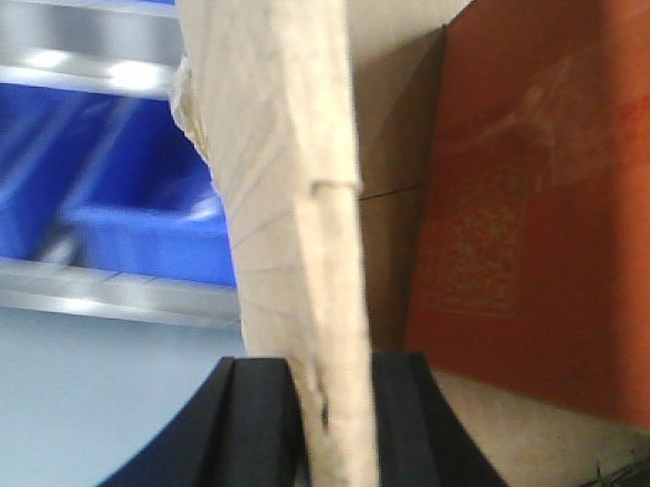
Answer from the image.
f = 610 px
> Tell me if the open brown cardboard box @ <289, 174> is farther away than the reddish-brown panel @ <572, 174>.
No
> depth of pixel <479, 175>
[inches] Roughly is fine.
9 inches
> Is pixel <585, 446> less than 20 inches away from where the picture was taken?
Yes
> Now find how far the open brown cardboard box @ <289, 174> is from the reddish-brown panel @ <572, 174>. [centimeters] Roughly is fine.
12 centimeters
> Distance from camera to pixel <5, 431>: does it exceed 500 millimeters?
Yes
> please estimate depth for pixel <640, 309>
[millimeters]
140 millimeters
